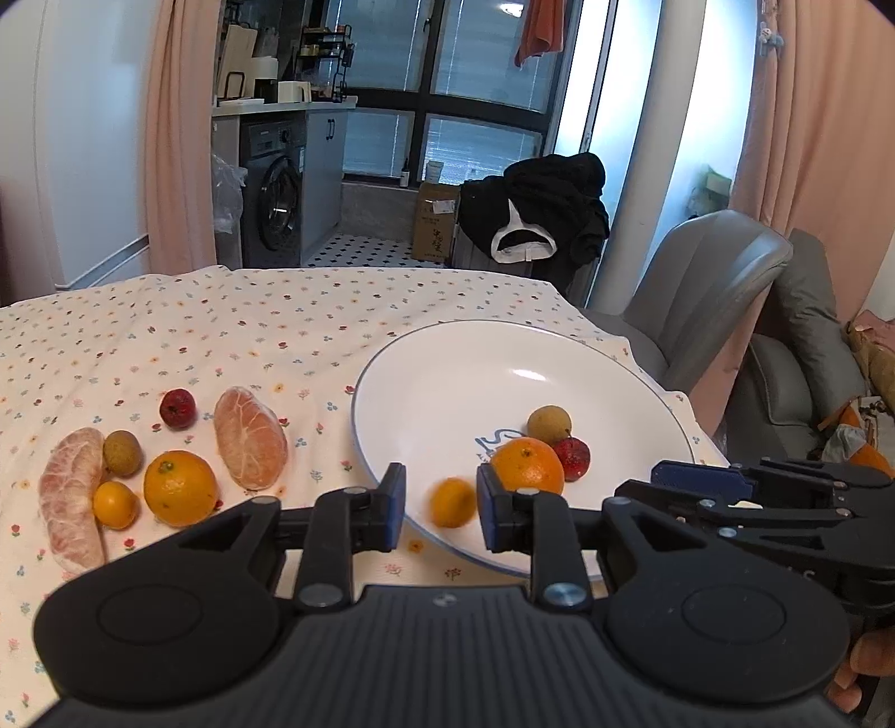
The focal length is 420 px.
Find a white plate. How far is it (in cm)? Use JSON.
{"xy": [424, 358], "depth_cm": 27.4}
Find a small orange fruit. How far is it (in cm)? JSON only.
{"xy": [453, 502], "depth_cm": 14.4}
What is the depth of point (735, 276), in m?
0.717
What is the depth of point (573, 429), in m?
0.273
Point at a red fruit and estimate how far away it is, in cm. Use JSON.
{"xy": [178, 407], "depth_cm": 21.5}
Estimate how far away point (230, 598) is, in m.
0.054
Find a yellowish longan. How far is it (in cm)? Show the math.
Location: (549, 423)
Endpoints: (530, 415), (570, 433)
Apparent size = √((570 - 530)² + (433 - 415)²) = 44 px
Physical size ≈ 2.8 cm
Depth = focal length × physical size / apparent size = 420 × 2.8 / 44 = 26.7 cm
